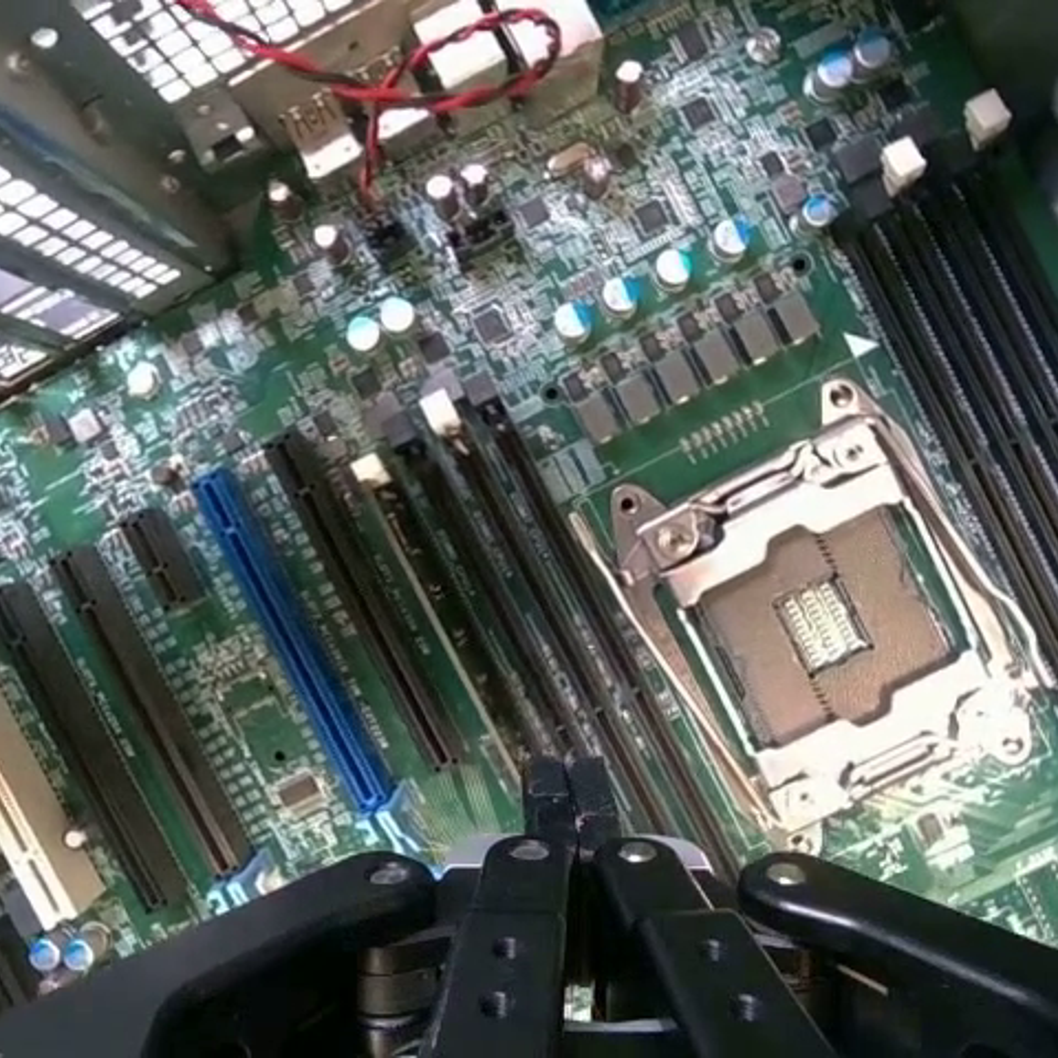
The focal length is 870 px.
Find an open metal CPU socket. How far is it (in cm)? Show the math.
Pixel: (829, 640)
Edges: (688, 703), (965, 539)
Span in pixels = sqrt((965 - 688)^2 + (703 - 539)^2) = 322 px
True span: about 7.6 cm
Depth = focal length * true span / span in pixels = 870 * 7.6 / 322 = 20.5 cm
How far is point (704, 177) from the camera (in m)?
0.207
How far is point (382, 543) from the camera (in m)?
0.215
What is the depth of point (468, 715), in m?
0.215
